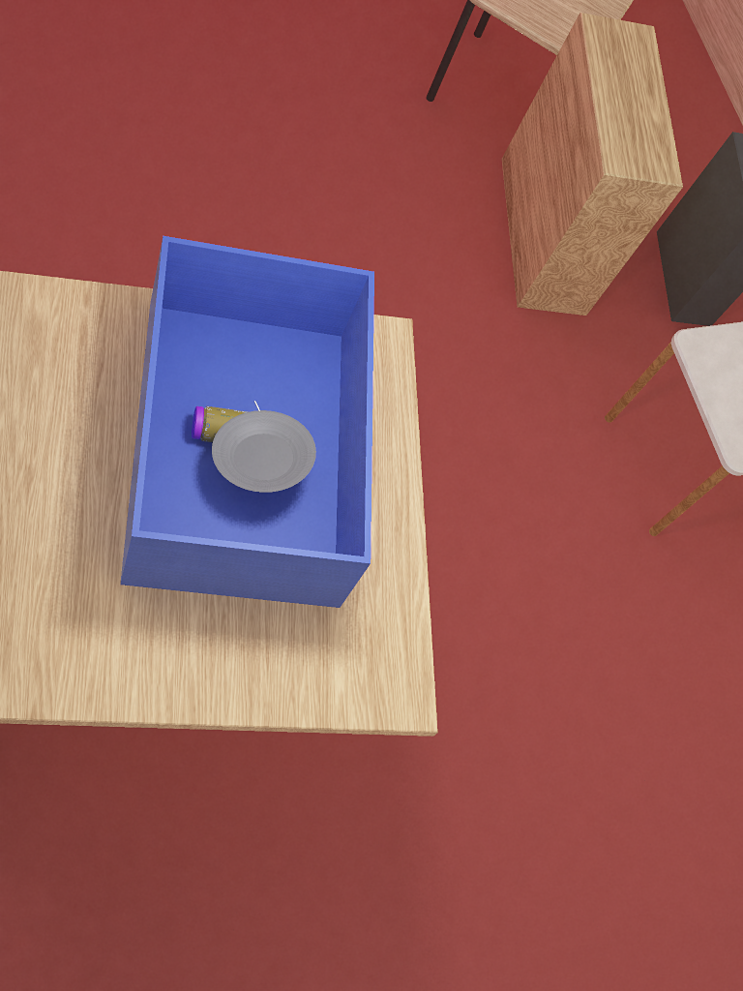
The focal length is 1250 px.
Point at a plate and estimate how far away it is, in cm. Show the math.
Pixel: (263, 451)
Endpoints: (212, 451), (315, 451)
Apparent size = 315 - 212 = 103 px
Physical size ≈ 18.9 cm
Distance = focal length · physical size / apparent size = 1250 · 18.9 / 103 = 229.4 cm
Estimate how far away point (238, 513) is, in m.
2.32
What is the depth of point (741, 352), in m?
3.42
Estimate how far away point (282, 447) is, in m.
2.31
